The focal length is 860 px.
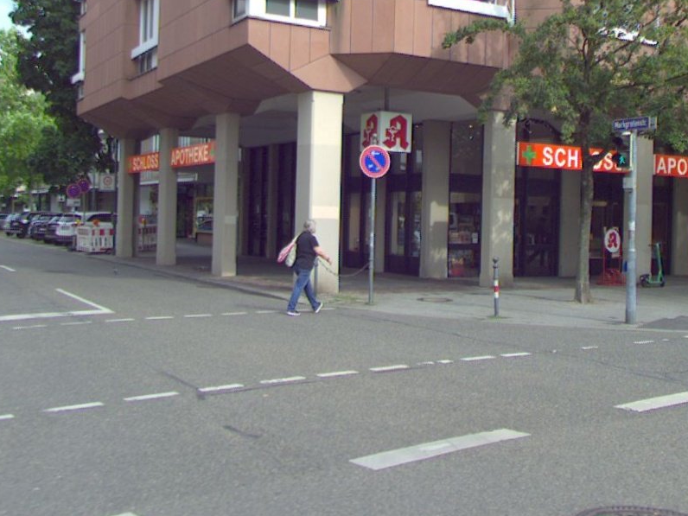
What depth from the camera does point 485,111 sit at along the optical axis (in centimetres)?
1791

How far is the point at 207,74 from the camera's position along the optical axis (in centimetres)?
2071

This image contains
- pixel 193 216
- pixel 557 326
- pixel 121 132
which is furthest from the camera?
pixel 193 216

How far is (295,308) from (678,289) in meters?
11.6

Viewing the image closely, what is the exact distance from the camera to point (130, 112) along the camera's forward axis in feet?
91.5

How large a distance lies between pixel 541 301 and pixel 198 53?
373 inches

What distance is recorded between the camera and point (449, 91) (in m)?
20.5

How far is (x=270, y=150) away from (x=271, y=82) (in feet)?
39.8

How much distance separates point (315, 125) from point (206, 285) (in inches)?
192

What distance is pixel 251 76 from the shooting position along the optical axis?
19.7 metres

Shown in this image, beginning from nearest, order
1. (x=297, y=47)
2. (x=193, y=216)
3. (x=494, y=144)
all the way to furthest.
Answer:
(x=297, y=47) < (x=494, y=144) < (x=193, y=216)

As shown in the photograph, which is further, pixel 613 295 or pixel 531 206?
pixel 531 206

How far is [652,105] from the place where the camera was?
16693 mm

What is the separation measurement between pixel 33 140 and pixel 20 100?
210 inches

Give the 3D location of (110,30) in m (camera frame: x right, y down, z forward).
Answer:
(-7.43, -6.96, 26.90)

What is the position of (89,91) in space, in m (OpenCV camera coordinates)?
(-8.78, -5.53, 29.27)

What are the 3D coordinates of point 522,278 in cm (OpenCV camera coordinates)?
(481, 52, 2328)

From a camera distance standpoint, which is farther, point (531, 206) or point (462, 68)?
point (531, 206)

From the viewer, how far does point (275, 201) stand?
104ft

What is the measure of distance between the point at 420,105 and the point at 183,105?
7097mm

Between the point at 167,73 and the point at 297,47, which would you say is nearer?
the point at 297,47

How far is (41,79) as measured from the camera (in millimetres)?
37470

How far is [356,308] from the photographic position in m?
15.7
